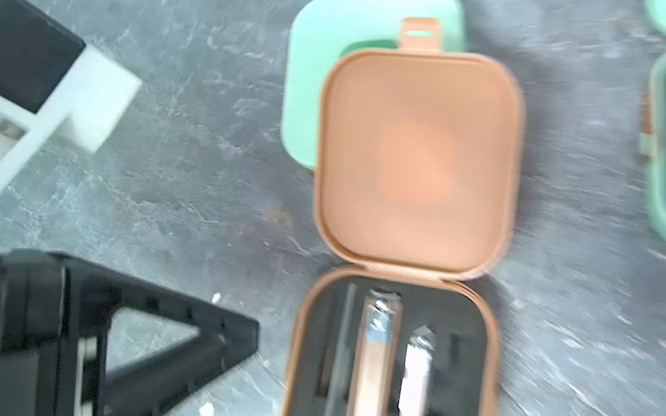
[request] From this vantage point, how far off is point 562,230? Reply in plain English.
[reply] From the lens, point 562,230 is about 240 mm away.
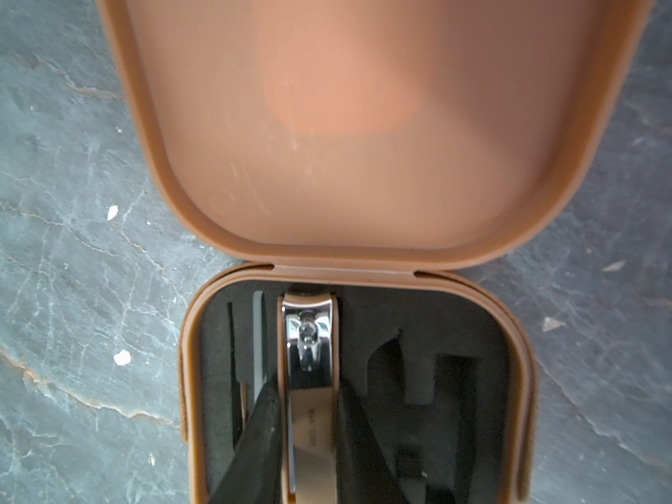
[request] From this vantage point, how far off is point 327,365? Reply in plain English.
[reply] From the lens, point 327,365 is about 85 mm away.
